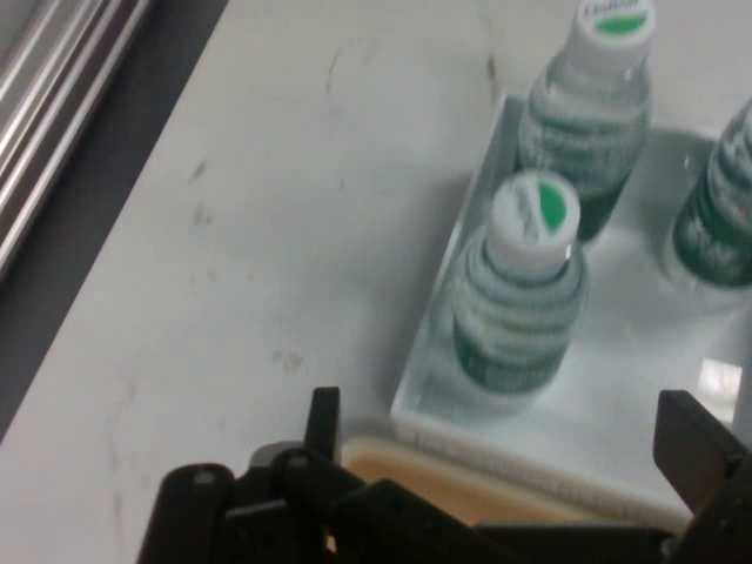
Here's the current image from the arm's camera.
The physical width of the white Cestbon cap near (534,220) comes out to 1.2 inches.
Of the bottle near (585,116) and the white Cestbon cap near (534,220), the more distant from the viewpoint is the bottle.
